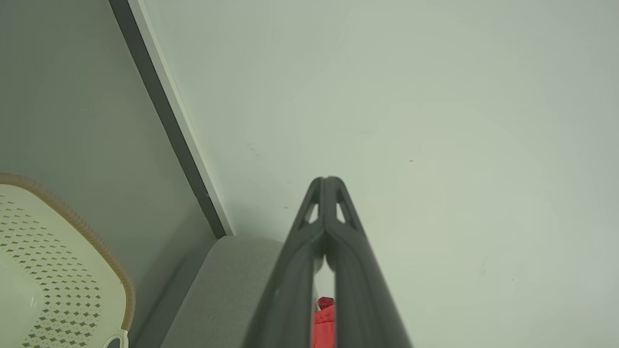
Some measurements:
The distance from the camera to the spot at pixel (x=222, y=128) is 682 millimeters.
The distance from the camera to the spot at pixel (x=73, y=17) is 513 millimeters.
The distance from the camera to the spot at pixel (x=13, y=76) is 422 millimeters.
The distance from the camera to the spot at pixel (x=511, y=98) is 534 millimeters.
